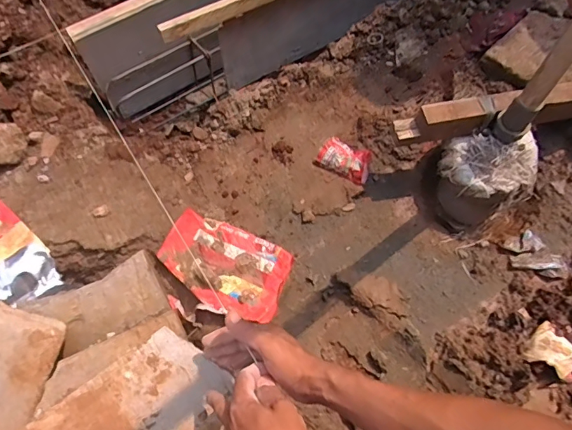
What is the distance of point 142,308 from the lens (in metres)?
0.714

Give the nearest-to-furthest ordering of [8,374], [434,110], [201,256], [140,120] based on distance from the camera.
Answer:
[8,374], [434,110], [201,256], [140,120]

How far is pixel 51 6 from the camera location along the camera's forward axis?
90.7cm

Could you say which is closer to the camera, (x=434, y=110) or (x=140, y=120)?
(x=434, y=110)

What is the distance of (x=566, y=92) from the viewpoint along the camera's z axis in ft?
2.360

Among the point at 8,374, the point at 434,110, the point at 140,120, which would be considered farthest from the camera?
the point at 140,120

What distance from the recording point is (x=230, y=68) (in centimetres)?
97.7

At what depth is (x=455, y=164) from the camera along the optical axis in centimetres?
74.3

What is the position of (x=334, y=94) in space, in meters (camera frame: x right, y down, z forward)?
(0.095, -0.236, 0.879)

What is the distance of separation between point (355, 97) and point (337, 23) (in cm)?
28.3

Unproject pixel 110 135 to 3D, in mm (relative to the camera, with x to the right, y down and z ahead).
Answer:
(-338, -154, 862)

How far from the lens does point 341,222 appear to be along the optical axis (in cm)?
78.5

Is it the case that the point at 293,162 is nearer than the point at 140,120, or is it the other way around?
the point at 293,162

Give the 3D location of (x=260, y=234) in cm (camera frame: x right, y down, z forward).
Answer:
(-4.5, 3.4, 78.3)

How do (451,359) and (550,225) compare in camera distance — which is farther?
(550,225)

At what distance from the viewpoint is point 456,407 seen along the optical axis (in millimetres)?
389

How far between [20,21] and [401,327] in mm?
874

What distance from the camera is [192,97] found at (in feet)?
3.467

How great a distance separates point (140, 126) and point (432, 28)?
655 mm

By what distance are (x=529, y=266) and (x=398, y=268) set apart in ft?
0.668

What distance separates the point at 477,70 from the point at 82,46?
0.747m

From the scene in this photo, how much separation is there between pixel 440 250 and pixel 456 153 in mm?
165

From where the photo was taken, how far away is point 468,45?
0.889 metres
